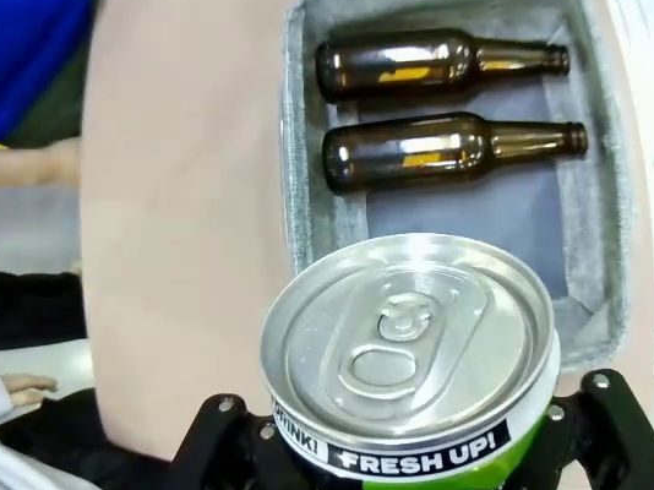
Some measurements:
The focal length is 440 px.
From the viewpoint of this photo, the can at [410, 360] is 4 inches away.
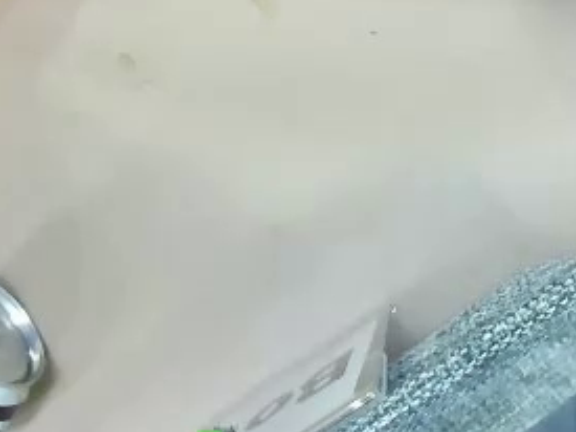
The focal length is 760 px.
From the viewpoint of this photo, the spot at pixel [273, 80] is 11 inches away.
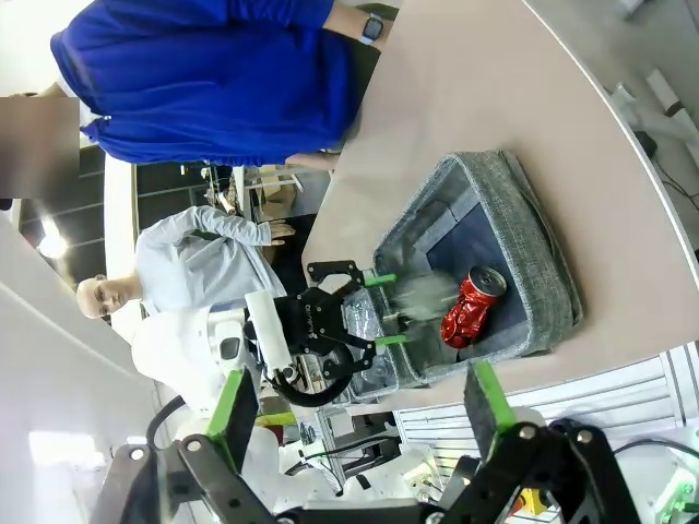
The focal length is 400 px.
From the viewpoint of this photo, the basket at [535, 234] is 14 inches away.
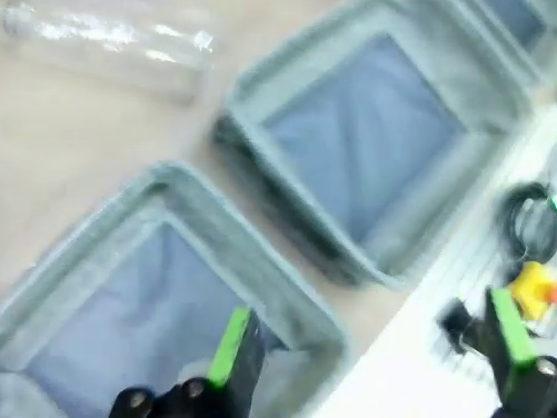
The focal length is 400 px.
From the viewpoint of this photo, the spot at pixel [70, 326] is 13 inches away.
